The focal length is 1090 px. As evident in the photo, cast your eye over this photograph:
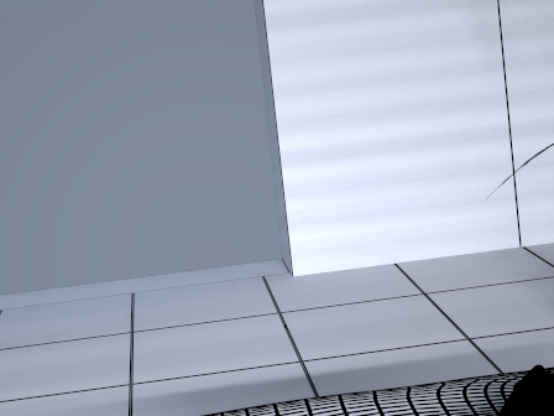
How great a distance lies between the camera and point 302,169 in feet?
16.3

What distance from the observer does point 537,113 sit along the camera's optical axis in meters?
5.05

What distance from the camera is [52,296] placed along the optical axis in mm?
5147

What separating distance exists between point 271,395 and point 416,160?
173 centimetres

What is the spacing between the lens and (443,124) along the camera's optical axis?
16.4 ft

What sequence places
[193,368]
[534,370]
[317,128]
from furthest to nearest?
[317,128] → [193,368] → [534,370]

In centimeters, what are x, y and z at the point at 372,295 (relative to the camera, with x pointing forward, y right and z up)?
(465, 40, -36)

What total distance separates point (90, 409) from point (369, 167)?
188cm

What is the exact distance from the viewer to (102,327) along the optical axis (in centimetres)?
457

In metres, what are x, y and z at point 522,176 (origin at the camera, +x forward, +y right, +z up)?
(5.10, 1.13, 0.15)

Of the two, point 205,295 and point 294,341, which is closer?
point 294,341

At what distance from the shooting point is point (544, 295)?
14.5 ft

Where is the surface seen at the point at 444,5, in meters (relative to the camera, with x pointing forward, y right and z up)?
(4.91, 0.76, 0.91)

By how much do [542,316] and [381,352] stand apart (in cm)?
66

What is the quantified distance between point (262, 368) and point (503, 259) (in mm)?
1548

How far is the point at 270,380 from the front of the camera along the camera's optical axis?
12.4ft

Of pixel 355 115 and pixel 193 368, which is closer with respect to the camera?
pixel 193 368

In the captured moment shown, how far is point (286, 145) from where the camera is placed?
4937mm

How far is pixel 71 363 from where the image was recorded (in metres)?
4.16

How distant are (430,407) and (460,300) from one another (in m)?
2.51

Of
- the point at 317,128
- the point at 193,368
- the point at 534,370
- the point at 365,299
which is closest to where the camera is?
the point at 534,370

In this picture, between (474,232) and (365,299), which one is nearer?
(365,299)

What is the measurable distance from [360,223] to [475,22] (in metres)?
1.05
